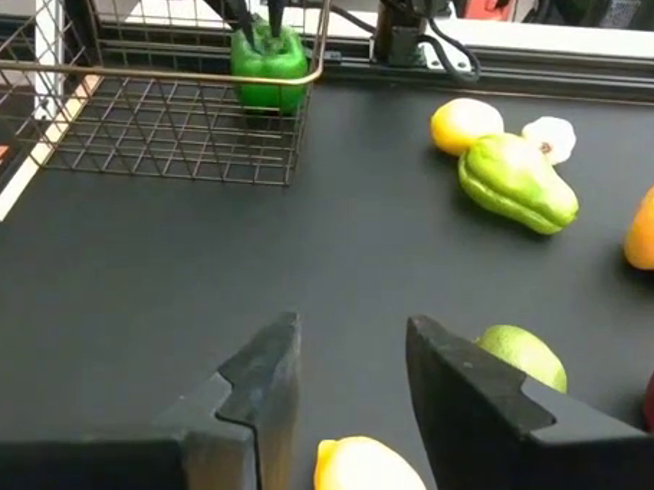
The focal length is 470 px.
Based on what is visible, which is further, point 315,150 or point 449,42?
point 449,42

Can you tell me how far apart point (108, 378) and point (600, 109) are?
1.852ft

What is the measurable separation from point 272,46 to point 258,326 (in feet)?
0.88

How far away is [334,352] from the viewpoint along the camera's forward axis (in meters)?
0.32

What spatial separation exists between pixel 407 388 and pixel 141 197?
27.6 centimetres

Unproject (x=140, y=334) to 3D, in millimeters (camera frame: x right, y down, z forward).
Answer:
(-130, 62, 319)

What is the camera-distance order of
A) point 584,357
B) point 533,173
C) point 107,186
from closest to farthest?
point 584,357, point 533,173, point 107,186

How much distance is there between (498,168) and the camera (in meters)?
0.38

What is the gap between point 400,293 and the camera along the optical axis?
0.35m

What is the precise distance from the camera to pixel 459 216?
1.346 feet

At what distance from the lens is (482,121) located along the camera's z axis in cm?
42.7

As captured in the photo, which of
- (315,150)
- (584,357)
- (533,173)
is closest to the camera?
(584,357)

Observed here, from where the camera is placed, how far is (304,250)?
0.38 m

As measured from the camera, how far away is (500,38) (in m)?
0.62

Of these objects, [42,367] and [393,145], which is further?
[393,145]

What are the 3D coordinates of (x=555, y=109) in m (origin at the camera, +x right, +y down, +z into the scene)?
(0.256, -0.152, 0.528)

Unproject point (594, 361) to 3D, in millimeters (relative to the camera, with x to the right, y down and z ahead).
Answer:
(186, 81, 324)

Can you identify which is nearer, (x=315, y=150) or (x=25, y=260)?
(x=25, y=260)

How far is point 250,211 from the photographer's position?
0.40m

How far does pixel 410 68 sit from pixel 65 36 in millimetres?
380

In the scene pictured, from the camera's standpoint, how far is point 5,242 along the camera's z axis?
36.7 centimetres

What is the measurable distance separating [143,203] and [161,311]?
0.12 meters

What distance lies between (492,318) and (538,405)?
0.968ft
